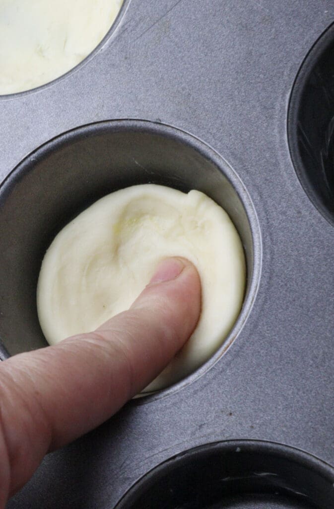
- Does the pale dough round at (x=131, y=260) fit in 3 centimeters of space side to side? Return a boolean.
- False
